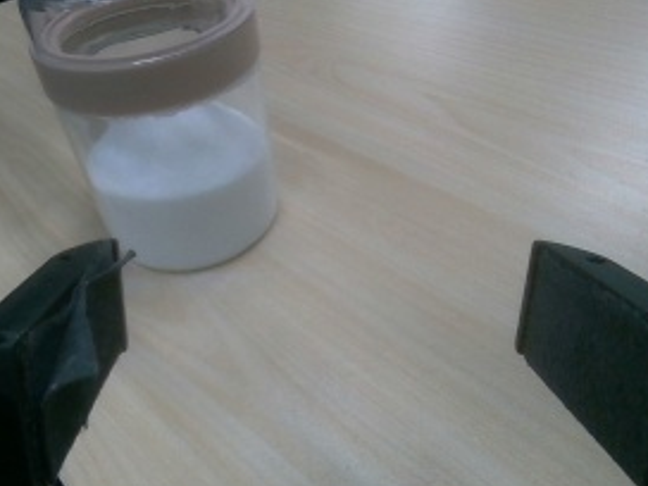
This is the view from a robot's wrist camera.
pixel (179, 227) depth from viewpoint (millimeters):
197
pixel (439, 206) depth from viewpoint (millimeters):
236
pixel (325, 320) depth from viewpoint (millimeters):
194
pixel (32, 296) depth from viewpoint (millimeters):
73
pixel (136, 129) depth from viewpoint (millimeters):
166
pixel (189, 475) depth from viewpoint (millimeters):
153
